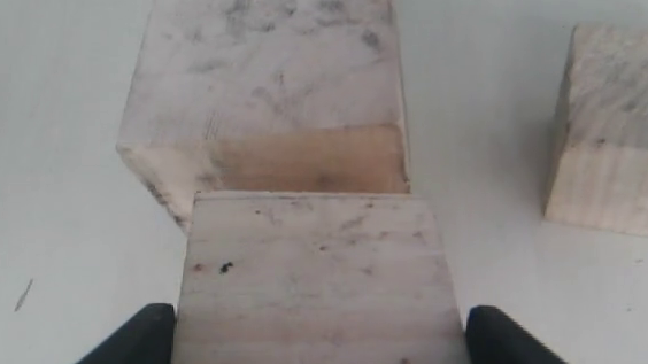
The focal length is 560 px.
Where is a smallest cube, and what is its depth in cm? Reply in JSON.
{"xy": [621, 156], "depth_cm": 16.3}
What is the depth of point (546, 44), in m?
0.250
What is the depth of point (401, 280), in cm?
11.6
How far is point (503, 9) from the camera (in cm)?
26.6
